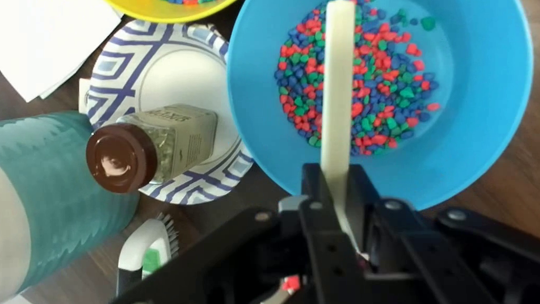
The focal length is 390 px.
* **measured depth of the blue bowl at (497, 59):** 23 cm
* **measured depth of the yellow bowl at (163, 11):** 27 cm
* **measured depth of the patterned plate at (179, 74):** 33 cm
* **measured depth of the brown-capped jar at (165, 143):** 25 cm
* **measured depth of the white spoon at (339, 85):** 15 cm
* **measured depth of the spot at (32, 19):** 34 cm
